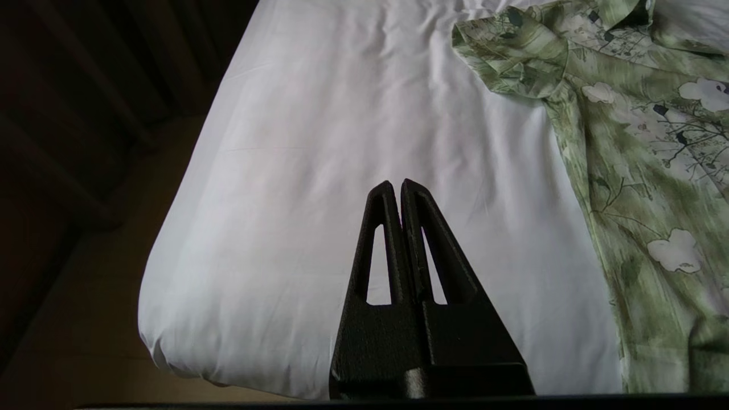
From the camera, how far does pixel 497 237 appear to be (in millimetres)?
340

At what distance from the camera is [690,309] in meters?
0.297

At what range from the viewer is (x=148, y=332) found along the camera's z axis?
11.82 inches

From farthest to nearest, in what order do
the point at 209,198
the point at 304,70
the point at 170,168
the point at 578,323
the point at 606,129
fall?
the point at 170,168, the point at 304,70, the point at 606,129, the point at 209,198, the point at 578,323

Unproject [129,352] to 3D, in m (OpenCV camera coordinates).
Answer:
(-0.593, 0.361, 0.925)

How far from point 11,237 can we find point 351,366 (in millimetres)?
1211

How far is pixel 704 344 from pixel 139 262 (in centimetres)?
123.1

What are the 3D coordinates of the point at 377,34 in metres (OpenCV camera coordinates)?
(0.022, -0.262, 0.542)

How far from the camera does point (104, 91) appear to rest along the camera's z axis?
1038 mm

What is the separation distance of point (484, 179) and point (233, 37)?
1668 mm

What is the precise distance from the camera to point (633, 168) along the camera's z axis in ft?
1.237

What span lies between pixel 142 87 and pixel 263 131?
1.120 meters

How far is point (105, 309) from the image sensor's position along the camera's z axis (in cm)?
99.7

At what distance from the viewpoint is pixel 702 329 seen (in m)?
0.289

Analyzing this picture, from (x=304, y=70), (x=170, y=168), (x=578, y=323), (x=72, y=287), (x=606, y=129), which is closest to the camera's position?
(x=578, y=323)

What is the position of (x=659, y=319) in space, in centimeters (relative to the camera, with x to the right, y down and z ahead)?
(24.1, 8.9, 29.4)

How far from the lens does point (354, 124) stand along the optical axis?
0.422 m

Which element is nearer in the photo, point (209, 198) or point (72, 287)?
point (209, 198)

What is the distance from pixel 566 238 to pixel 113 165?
50.52 inches

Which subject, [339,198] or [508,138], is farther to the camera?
[508,138]

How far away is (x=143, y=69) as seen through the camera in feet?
4.088

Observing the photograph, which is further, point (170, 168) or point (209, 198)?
point (170, 168)
